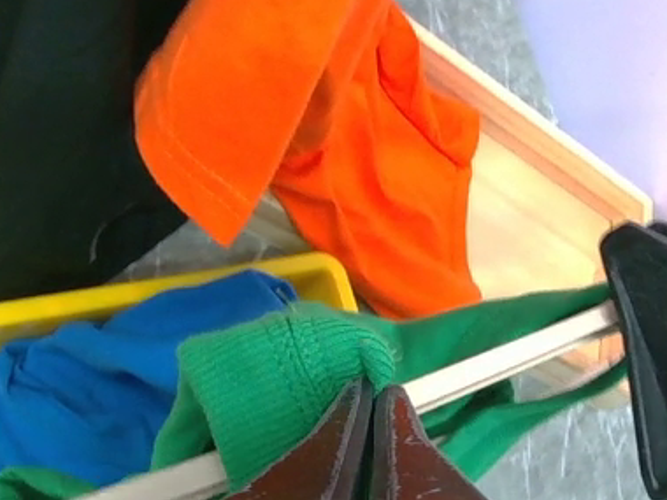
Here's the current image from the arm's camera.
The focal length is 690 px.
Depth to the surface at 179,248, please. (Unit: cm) 48.9
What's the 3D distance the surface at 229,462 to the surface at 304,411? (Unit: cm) 1.8
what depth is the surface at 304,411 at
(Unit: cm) 14.3
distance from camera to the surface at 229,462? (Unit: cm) 14.0
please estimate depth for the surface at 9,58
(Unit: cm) 24.9
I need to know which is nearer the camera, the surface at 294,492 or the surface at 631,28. surface at 294,492
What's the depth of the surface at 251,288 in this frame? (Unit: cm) 40.7
